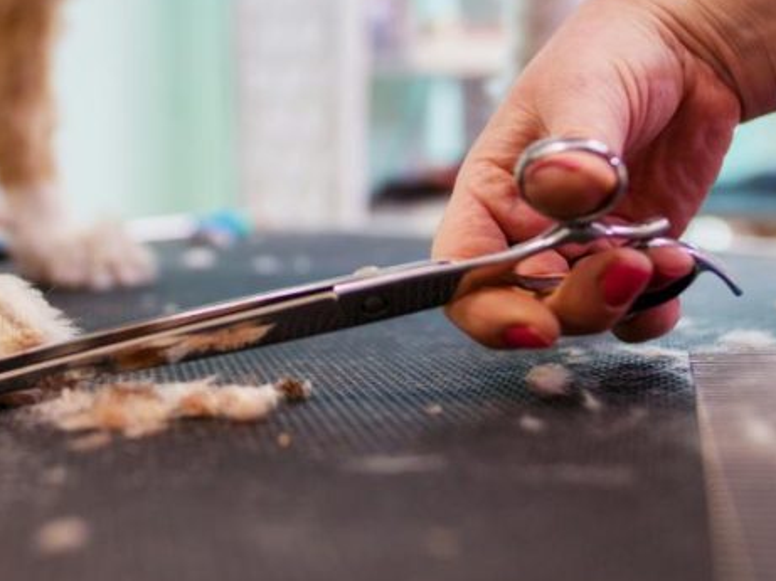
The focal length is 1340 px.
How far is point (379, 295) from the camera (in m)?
0.325
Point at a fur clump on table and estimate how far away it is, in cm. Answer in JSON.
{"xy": [164, 406], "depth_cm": 30.8}
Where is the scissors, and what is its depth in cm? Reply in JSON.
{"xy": [324, 297], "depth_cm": 32.2}
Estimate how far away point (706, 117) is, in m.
0.360
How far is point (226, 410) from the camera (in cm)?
30.4
